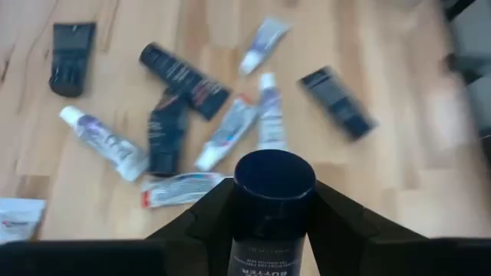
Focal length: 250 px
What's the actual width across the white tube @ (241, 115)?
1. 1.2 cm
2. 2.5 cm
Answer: 2
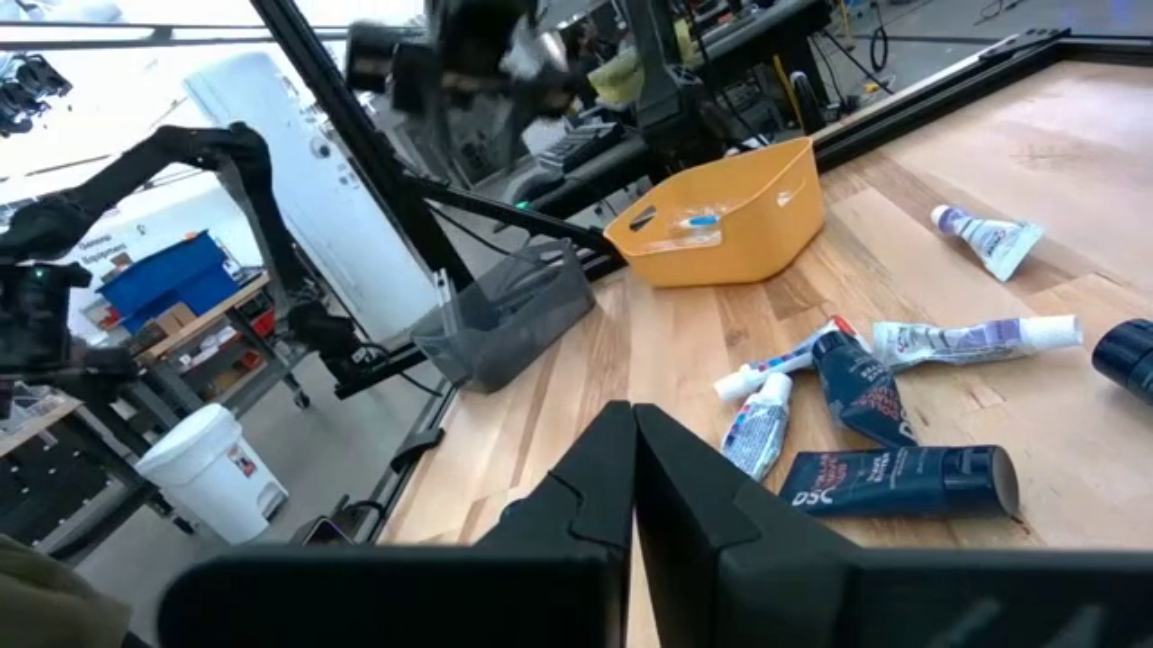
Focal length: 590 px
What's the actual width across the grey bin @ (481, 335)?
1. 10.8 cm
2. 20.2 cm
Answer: 2
